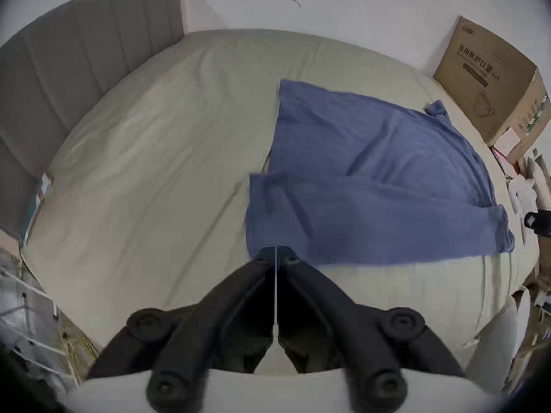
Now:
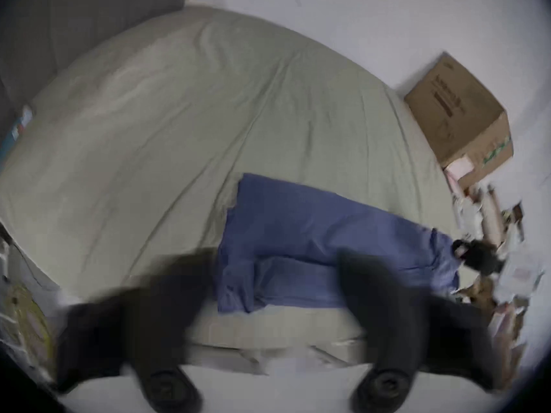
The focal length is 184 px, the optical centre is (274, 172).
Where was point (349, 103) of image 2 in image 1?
[378, 99]
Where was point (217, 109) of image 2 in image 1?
[223, 147]
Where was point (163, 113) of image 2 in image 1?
[167, 164]
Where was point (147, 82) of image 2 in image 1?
[150, 130]
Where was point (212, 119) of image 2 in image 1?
[219, 161]
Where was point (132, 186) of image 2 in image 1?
[143, 252]
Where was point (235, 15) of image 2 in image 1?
[237, 32]
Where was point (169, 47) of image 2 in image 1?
[170, 85]
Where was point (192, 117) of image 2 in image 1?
[197, 162]
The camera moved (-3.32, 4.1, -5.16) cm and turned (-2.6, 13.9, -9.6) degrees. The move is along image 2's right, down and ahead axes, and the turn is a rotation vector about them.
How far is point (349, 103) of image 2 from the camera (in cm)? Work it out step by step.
Same point in image 1: (378, 99)
Lens distortion: too large to triangulate
Depth by eye ≈ 51.7 cm
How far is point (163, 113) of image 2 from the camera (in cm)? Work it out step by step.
Same point in image 1: (167, 164)
Lens distortion: too large to triangulate
Depth by eye ≈ 25.3 cm
